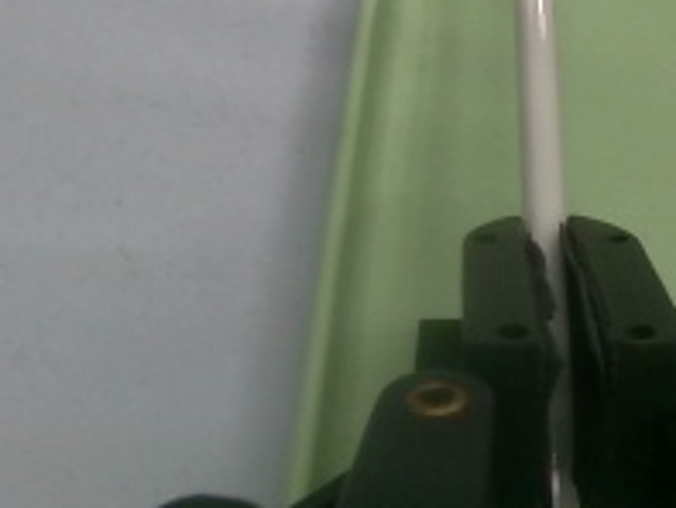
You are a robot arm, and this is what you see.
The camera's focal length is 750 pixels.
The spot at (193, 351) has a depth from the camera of 4.7 in.
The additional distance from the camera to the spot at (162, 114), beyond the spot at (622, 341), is 2.6 in.
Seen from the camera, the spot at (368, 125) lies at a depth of 5.4 in.
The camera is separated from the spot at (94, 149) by 5.1 in.
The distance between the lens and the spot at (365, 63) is 5.1 in.
